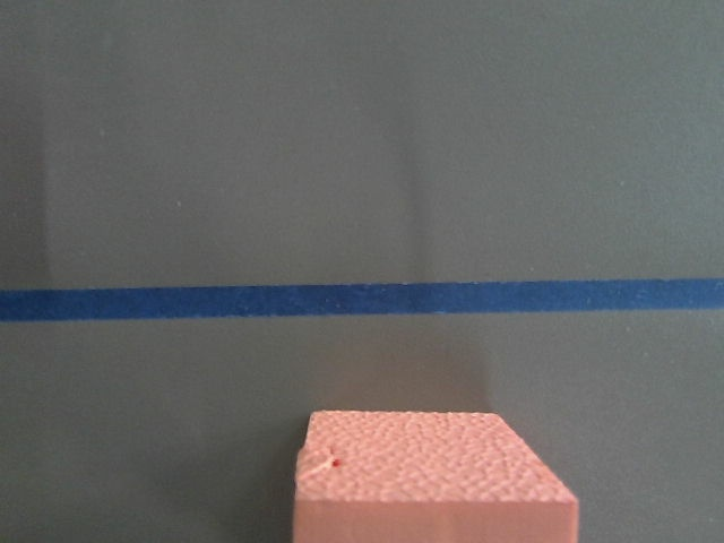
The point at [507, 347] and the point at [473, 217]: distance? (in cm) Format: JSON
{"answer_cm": 4.3}
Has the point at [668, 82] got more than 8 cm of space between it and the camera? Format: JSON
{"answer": true}
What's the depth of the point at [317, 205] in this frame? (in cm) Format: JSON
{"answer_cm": 16.4}
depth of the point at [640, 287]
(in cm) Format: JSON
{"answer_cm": 16.8}
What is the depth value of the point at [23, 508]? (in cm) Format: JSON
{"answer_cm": 16.4}
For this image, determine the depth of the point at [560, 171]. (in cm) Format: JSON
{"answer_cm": 16.6}
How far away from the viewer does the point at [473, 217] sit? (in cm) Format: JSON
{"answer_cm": 16.5}
